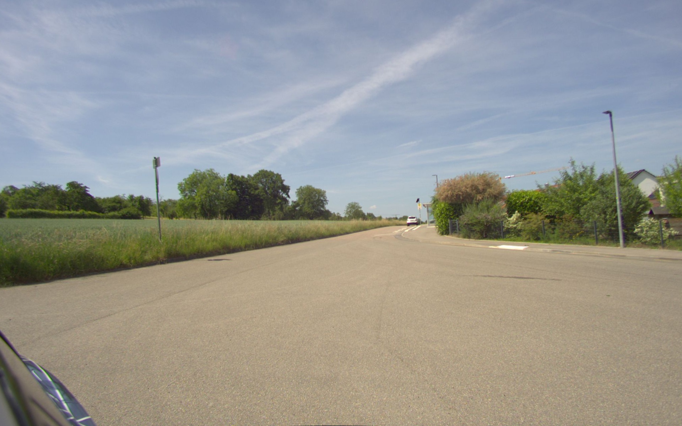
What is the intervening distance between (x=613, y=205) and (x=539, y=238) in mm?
4176

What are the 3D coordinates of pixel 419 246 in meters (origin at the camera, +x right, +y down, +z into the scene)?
(5.07, 2.01, 21.38)

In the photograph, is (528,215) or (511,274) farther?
(528,215)

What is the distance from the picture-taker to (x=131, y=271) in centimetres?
1037

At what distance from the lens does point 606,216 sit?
1707cm

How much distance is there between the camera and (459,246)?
69.4 ft

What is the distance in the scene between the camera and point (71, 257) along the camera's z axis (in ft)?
30.5

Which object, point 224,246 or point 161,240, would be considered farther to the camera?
point 224,246

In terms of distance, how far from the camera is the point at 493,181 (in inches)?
1028

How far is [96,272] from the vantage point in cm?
969

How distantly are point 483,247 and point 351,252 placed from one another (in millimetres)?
8033

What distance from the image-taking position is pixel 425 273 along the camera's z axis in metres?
9.90

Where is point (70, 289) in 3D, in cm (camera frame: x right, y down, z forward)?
(-575, 164, 769)

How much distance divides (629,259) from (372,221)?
44508mm

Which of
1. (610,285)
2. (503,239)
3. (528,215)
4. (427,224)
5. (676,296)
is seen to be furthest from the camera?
(427,224)

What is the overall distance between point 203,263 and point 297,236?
38.1 ft

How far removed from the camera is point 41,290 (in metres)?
7.64

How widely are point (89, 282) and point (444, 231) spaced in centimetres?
2251

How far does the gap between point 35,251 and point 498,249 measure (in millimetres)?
18850

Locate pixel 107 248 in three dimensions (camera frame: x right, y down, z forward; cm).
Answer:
(-688, 108, 1070)

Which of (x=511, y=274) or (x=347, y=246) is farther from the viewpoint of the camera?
(x=347, y=246)

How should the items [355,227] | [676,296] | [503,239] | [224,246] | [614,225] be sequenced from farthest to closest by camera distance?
[355,227], [503,239], [614,225], [224,246], [676,296]

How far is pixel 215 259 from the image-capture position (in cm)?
1383
